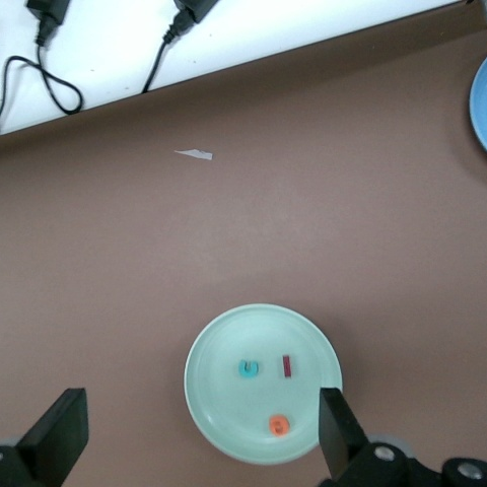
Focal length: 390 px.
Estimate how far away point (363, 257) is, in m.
0.511
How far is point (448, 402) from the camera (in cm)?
49.1
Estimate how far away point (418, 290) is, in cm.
50.2
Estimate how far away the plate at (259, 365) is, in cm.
48.4
